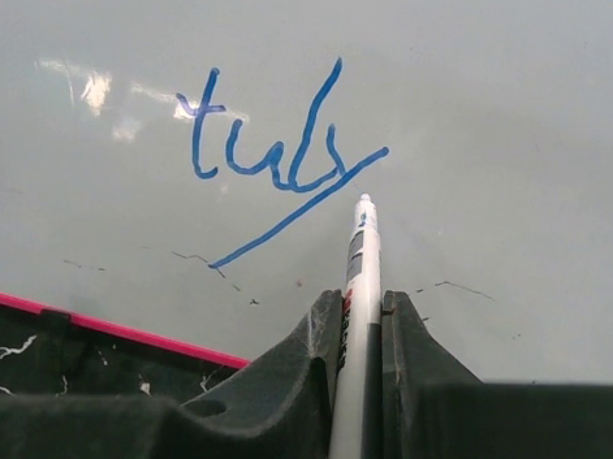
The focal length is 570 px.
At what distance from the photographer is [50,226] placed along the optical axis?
0.884 ft

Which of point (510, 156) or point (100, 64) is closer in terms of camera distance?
point (510, 156)

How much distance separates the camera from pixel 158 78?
0.22 metres

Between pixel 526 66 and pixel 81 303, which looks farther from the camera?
pixel 81 303

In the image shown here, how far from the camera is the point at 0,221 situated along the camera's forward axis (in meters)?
0.28

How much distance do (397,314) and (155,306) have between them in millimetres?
177

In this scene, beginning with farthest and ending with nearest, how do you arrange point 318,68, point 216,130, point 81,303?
point 81,303 > point 216,130 > point 318,68

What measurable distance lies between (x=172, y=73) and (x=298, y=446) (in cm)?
17.7

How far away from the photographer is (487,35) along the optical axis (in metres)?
0.18

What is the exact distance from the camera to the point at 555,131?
18.7 centimetres

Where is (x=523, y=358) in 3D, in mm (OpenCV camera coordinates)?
(92, 55, 228)

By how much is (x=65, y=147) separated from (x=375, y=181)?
0.425ft

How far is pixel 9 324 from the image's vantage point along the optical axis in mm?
315

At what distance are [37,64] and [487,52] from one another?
172 mm

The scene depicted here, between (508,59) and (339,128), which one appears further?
(339,128)

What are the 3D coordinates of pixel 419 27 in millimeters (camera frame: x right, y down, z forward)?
(38, -68, 187)

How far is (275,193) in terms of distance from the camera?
9.05 inches

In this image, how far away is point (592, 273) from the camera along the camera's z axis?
0.670 feet

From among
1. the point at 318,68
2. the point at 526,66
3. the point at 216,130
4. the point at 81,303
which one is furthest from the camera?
the point at 81,303

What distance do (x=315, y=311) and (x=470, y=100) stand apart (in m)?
0.11

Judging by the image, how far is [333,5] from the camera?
19.3 centimetres

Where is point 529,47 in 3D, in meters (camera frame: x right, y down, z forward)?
(0.074, -0.060, 0.178)
